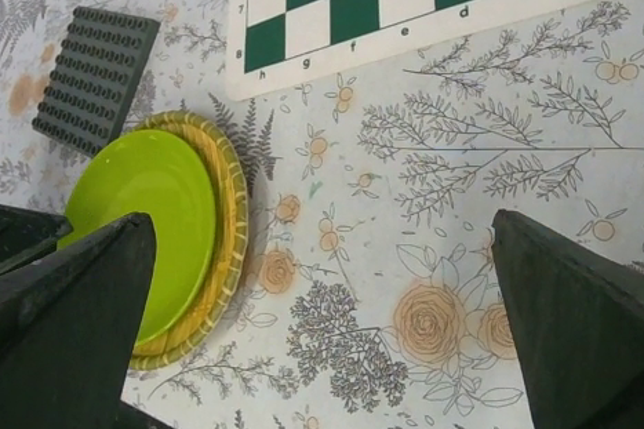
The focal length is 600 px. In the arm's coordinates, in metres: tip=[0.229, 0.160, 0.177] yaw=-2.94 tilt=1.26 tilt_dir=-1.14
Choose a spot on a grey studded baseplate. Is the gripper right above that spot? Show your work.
Grey studded baseplate: pixel (106, 46)
Where the gripper would land: (535, 282)
Gap right in the picture ≈ -0.345 m
Gap up in the picture ≈ 0.226 m
Picture right, in the arm's axes = (cos(yaw), sin(yaw)) = (cos(-2.94), sin(-2.94)) = (-0.980, -0.200)
Picture up, in the arm's axes = (-sin(yaw), cos(yaw)) = (0.200, -0.980)
Move = gap right * picture right + gap up * picture up = -0.345 * (-0.980, -0.200) + 0.226 * (0.200, -0.980) = (0.383, -0.152) m
Goal = tip + move = (0.229, 0.160) + (0.383, -0.152) = (0.612, 0.008) m
Distance to move = sqrt(0.383^2 + (-0.152)^2) = 0.412 m
Lined up (within 0.02 m)? 0.412 >= 0.02, so no
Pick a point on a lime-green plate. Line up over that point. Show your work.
Lime-green plate: pixel (146, 177)
Where the gripper would land: (535, 282)
Gap right in the picture ≈ -0.267 m
Gap up in the picture ≈ 0.091 m
Picture right, in the arm's axes = (cos(yaw), sin(yaw)) = (cos(-2.94), sin(-2.94)) = (-0.980, -0.200)
Picture up, in the arm's axes = (-sin(yaw), cos(yaw)) = (0.200, -0.980)
Move = gap right * picture right + gap up * picture up = -0.267 * (-0.980, -0.200) + 0.091 * (0.200, -0.980) = (0.280, -0.036) m
Goal = tip + move = (0.229, 0.160) + (0.280, -0.036) = (0.509, 0.124) m
Distance to move = sqrt(0.280^2 + (-0.036)^2) = 0.282 m
Lined up already (within 0.02 m)? 0.282 >= 0.02, so no
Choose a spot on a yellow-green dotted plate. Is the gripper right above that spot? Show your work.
Yellow-green dotted plate: pixel (175, 342)
Where the gripper would land: (535, 282)
Gap right in the picture ≈ -0.223 m
Gap up in the picture ≈ -0.026 m
Picture right, in the arm's axes = (cos(yaw), sin(yaw)) = (cos(-2.94), sin(-2.94)) = (-0.980, -0.200)
Picture up, in the arm's axes = (-sin(yaw), cos(yaw)) = (0.200, -0.980)
Move = gap right * picture right + gap up * picture up = -0.223 * (-0.980, -0.200) + (-0.026) * (0.200, -0.980) = (0.213, 0.070) m
Goal = tip + move = (0.229, 0.160) + (0.213, 0.070) = (0.442, 0.230) m
Distance to move = sqrt(0.213^2 + 0.070^2) = 0.224 m
Lined up (within 0.02 m)? 0.224 >= 0.02, so no
